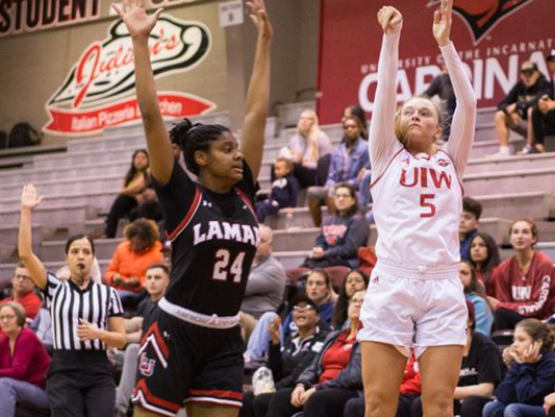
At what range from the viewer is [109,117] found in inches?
821

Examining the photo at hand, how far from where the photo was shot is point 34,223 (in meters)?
17.1

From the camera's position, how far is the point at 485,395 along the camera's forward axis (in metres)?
7.75

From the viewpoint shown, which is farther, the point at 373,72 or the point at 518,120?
the point at 373,72

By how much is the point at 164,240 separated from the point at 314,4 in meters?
6.88

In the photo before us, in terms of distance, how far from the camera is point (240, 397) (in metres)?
4.67

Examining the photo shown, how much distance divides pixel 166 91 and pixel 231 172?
15.8m

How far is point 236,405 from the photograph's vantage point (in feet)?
15.2

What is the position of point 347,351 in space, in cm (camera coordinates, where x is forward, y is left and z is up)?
(874, -52, -106)

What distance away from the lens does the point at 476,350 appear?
7927mm

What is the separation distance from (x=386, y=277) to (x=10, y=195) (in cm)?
1532

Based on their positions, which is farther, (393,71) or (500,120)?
(500,120)

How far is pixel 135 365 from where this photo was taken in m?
9.58

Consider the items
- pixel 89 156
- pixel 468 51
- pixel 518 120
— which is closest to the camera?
pixel 518 120

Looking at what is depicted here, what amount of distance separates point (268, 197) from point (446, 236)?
29.2ft

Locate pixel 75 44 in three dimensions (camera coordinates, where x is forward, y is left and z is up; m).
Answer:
(21.99, 3.70, 3.01)

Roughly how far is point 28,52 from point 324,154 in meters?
10.6

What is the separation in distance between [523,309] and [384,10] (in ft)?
14.1

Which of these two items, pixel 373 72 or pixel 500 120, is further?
pixel 373 72

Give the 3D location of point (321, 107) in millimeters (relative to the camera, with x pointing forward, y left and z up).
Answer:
(17346, -644, 1480)

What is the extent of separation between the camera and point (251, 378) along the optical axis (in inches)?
389

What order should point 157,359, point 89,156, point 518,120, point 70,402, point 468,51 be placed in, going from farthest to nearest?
point 89,156, point 468,51, point 518,120, point 70,402, point 157,359

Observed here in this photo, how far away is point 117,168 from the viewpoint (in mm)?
18116
